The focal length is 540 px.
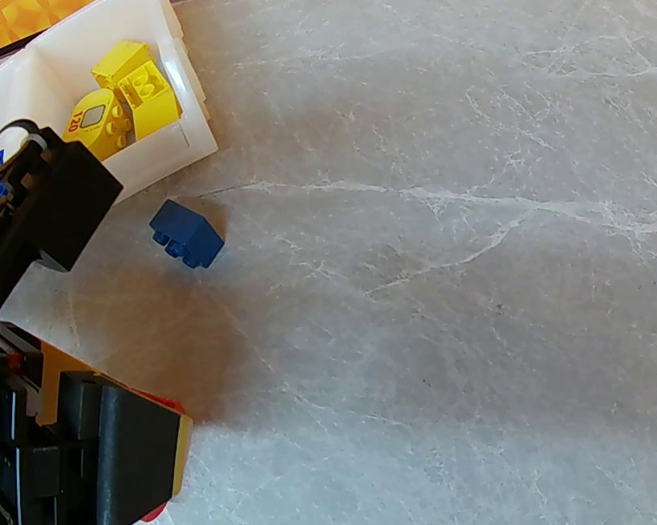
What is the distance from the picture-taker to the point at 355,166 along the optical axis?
1.072 ft

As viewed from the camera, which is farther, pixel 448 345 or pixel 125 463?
pixel 448 345

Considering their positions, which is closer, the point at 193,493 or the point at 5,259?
the point at 5,259

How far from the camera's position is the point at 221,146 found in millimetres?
358

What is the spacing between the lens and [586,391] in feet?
0.791

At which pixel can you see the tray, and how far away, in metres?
(160, 159), 0.317 metres

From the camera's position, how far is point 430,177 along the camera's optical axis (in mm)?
313

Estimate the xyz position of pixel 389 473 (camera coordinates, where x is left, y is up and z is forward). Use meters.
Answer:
(-0.028, -0.100, 0.243)

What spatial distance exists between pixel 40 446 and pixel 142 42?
34.9 centimetres

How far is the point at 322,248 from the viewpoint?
12.02 inches

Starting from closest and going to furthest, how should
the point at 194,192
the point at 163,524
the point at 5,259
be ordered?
1. the point at 5,259
2. the point at 163,524
3. the point at 194,192

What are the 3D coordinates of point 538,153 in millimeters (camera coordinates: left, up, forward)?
(-127, 69, 308)

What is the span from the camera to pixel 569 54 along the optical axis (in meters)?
0.344

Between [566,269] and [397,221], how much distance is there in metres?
0.098

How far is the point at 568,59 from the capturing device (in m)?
0.341

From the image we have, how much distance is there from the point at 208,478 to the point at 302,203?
6.55 inches

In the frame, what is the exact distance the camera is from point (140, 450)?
18.3 cm

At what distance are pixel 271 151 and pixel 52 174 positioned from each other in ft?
0.609
